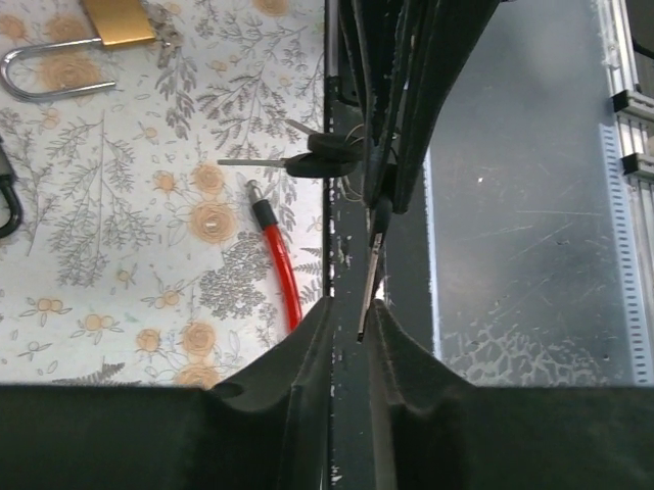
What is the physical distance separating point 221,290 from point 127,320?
79mm

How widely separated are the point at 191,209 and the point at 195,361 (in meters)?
0.135

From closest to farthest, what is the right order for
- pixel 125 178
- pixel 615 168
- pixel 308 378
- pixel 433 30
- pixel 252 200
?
pixel 308 378 → pixel 433 30 → pixel 125 178 → pixel 252 200 → pixel 615 168

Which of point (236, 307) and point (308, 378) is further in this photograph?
point (236, 307)

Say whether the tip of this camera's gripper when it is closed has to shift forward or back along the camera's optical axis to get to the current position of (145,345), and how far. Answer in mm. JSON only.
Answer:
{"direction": "forward", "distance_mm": 222}

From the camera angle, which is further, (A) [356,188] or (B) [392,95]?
(A) [356,188]

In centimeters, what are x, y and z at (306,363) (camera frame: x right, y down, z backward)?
(-0.4, 2.4, -9.0)

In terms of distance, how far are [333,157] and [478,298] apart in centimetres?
38.6

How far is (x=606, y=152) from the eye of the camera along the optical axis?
66.4 cm

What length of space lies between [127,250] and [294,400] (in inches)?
13.92

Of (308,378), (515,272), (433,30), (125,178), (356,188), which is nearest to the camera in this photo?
(308,378)

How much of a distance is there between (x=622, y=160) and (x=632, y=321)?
0.258 meters

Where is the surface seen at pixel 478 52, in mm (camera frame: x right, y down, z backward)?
(210, -266, -594)

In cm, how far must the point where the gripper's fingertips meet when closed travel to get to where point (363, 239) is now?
32.2

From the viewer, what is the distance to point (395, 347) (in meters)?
0.097

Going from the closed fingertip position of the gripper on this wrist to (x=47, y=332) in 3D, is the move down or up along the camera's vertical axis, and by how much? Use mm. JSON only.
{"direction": "down", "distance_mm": 47}

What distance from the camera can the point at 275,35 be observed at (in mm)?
479

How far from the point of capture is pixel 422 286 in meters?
0.480

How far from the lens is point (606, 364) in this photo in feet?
1.865

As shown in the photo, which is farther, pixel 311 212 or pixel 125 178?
pixel 311 212

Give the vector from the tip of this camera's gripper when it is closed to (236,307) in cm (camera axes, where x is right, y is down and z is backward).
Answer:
(-9.0, 3.7, -25.6)

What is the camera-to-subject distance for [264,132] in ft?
1.477

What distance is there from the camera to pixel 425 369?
0.085 metres

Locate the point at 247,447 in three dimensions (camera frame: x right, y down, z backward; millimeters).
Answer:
(-9, 23, -49)

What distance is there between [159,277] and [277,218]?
120mm

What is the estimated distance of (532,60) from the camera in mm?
638

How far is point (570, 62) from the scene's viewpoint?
2.211 ft
